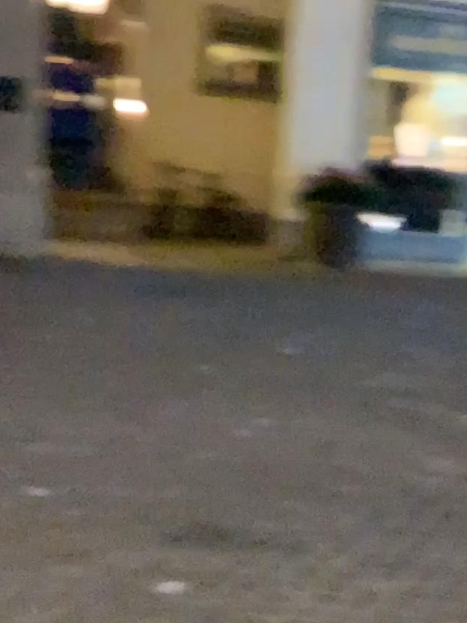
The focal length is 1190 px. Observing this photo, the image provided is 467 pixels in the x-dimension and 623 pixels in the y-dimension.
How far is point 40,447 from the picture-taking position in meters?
4.72

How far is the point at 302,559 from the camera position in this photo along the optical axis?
372 centimetres

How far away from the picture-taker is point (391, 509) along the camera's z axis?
428cm

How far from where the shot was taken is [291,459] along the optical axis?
4852mm
